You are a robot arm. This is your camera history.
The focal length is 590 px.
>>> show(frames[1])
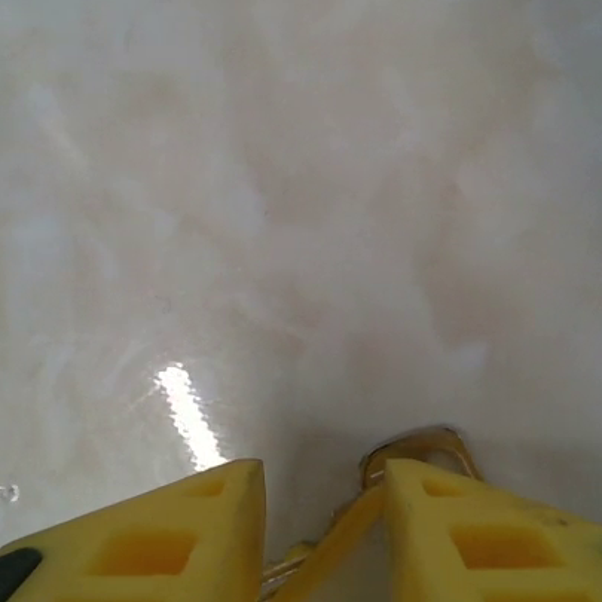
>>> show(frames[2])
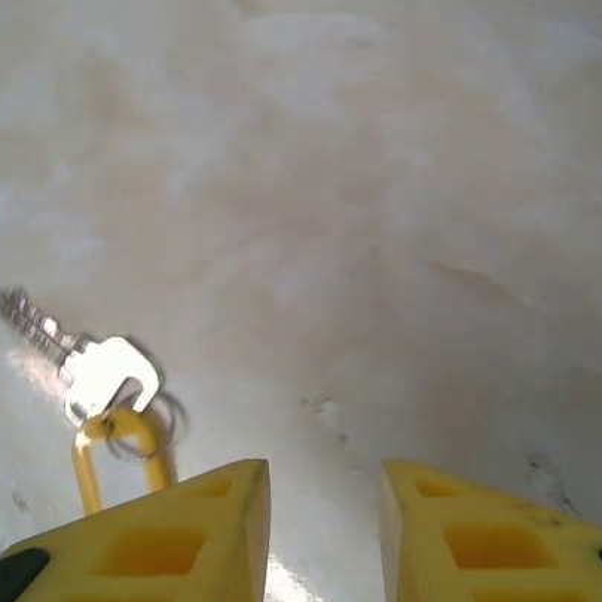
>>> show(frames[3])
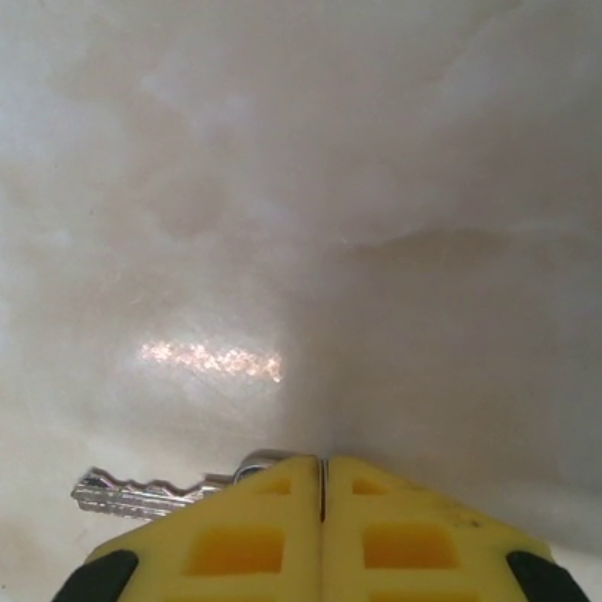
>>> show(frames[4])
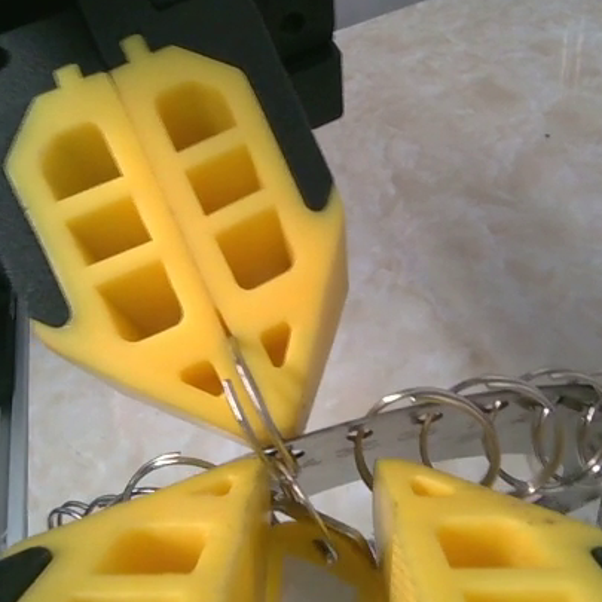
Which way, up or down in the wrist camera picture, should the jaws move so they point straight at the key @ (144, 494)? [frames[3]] Down
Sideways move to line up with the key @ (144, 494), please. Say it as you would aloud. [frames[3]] Three centimetres left
